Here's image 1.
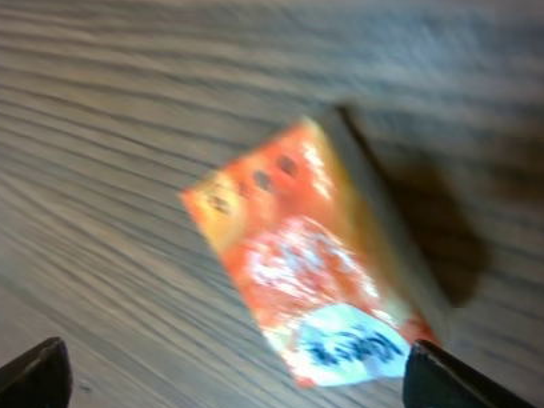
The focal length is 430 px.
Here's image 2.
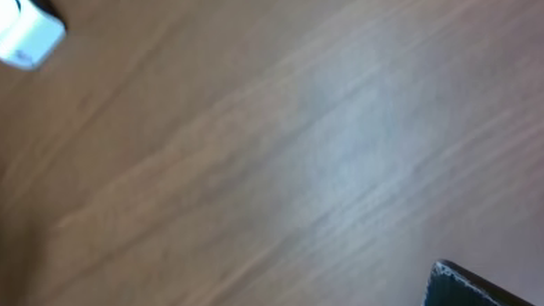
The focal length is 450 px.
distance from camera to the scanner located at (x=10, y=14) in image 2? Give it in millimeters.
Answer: 527 mm
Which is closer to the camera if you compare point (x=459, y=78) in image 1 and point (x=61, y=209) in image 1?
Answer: point (x=459, y=78) in image 1
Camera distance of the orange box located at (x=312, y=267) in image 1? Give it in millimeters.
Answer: 115 mm
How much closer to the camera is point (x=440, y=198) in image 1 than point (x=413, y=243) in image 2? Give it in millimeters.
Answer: 318 mm
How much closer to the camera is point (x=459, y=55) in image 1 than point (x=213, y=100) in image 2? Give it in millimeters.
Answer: 398 mm
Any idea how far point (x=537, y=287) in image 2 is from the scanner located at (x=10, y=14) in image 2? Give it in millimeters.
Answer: 635 mm
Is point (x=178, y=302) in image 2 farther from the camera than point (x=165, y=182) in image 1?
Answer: yes
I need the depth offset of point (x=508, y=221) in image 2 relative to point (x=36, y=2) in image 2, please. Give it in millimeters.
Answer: -120 mm
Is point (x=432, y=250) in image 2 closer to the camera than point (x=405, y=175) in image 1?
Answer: no
